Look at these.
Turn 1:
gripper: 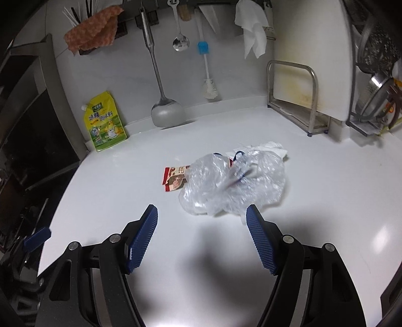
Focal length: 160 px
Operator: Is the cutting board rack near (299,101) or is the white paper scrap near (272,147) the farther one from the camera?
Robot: The cutting board rack
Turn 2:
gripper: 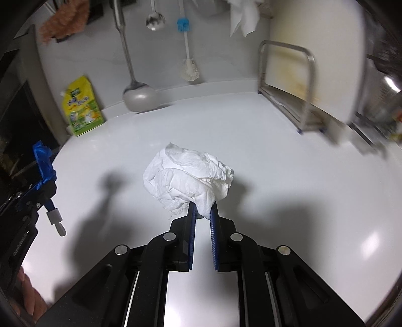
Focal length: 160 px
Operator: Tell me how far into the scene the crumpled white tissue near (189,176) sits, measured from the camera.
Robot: 0.114 m
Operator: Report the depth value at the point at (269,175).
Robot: 0.205 m
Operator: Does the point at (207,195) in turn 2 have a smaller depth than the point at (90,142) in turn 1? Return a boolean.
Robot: True
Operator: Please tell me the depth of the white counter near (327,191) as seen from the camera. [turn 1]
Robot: 0.189 m
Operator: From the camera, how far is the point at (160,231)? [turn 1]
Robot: 0.196 m
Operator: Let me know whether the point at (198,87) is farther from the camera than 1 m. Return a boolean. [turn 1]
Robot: False
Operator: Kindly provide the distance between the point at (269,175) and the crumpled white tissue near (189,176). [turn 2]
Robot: 0.140 m
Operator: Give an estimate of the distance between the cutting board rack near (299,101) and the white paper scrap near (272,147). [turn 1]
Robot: 0.188 m
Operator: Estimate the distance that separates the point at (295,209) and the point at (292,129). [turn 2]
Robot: 0.184 m
